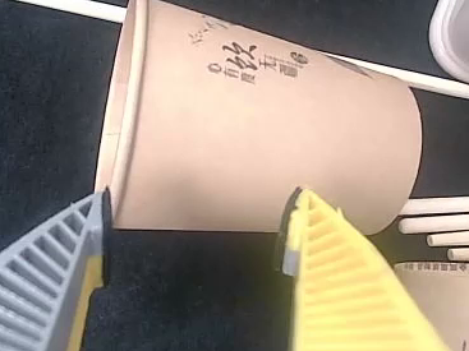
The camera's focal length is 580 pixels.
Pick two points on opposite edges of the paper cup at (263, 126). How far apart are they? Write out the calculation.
True size ~ 5.7 cm
Edges: (248, 232), (276, 38)
Size in the image = sqrt((276 - 248)**2 + (232 - 38)**2) = 196 px
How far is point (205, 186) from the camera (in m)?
0.153
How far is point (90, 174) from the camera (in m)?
0.216
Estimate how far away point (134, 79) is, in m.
0.141
